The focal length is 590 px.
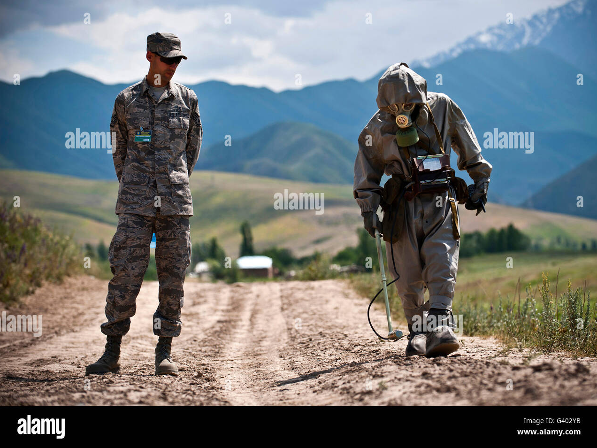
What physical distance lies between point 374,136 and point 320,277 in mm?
11059

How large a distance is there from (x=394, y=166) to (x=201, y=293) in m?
8.79

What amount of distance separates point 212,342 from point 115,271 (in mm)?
2992

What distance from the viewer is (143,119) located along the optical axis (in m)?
4.75

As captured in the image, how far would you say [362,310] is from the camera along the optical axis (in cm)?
945

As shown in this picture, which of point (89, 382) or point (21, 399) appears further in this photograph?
point (89, 382)

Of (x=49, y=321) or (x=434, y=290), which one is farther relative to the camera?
(x=49, y=321)

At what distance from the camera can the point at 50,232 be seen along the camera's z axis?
14.5 meters

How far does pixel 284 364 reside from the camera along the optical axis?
5668 millimetres

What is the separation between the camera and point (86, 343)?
7104 millimetres

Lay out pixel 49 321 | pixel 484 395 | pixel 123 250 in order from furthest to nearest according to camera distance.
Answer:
pixel 49 321 > pixel 123 250 > pixel 484 395

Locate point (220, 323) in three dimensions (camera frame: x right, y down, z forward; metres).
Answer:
(-1.22, 1.55, 9.16)

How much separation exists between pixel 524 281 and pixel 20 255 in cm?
2648

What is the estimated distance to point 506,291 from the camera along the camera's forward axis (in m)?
27.5

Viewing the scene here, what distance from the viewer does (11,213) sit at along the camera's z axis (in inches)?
526

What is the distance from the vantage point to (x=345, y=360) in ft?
16.9

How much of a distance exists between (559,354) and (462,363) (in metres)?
1.43

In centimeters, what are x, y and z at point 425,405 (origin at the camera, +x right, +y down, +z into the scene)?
(67, 95, 309)

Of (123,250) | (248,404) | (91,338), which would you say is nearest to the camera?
(248,404)

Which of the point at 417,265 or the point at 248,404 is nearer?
the point at 248,404

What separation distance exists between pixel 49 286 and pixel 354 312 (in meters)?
6.58

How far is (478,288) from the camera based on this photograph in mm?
21948
